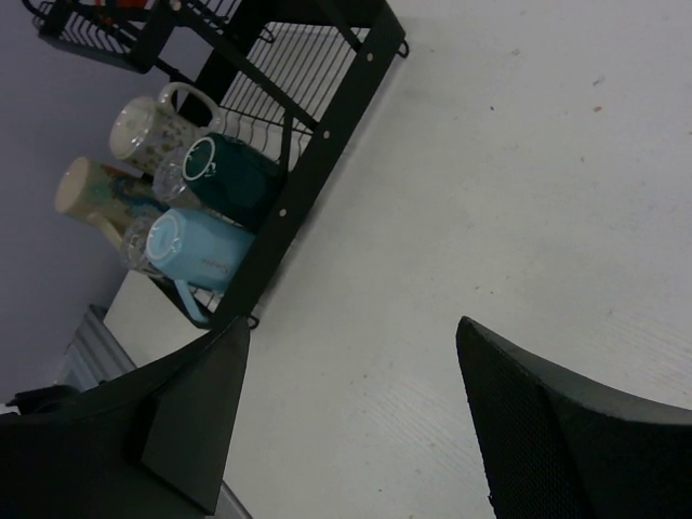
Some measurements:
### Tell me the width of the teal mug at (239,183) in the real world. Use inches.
Around 3.9 inches across.

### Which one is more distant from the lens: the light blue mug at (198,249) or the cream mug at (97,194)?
The cream mug is deeper.

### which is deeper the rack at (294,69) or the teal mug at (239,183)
My answer is the rack.

